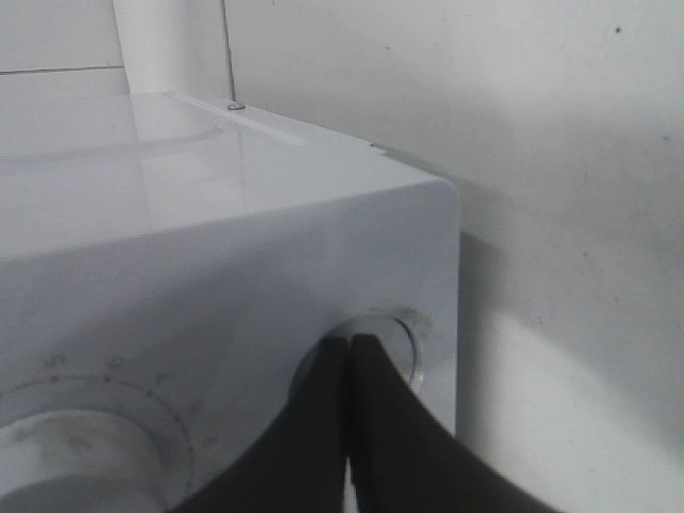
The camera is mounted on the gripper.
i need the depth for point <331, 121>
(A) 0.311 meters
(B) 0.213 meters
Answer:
B
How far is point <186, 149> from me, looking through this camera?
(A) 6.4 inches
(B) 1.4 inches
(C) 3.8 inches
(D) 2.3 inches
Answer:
A
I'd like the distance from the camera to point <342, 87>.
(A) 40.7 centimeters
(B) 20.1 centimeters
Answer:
B
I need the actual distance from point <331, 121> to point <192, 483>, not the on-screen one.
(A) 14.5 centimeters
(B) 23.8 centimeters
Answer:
A
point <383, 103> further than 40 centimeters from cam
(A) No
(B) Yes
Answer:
A
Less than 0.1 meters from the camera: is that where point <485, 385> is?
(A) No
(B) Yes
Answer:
A
